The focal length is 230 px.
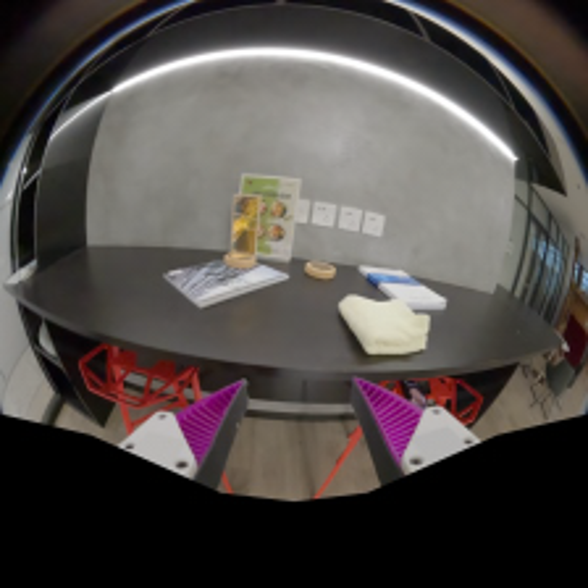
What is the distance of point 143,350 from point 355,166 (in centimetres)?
88.7

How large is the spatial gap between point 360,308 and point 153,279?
1.832 ft

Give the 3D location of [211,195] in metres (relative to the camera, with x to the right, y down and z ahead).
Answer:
(-0.321, -0.378, 0.791)

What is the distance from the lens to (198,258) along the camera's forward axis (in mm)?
773

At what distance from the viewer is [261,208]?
77.6cm

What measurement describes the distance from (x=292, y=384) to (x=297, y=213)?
2.937 ft

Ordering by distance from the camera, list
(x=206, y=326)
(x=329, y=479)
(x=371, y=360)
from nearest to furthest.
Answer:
(x=371, y=360), (x=206, y=326), (x=329, y=479)

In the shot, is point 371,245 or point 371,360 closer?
point 371,360

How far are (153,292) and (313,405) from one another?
113.7cm

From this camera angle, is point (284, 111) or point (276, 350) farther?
point (284, 111)

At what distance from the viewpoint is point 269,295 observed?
582mm

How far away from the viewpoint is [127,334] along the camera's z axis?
1.122 feet

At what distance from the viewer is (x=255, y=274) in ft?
2.19

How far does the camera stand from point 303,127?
27.56 inches

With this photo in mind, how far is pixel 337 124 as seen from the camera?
697 millimetres

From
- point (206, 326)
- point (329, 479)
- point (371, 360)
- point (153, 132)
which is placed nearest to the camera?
point (371, 360)

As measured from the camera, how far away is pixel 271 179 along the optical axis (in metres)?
0.73

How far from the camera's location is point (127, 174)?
71.1 cm

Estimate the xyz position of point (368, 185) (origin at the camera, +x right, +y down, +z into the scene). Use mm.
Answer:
(290, -422, 793)

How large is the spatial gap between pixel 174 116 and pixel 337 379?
1.09 m

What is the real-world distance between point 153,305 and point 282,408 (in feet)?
3.56

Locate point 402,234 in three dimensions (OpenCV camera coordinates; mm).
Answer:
(458, -247, 873)

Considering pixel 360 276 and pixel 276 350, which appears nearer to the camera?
pixel 276 350
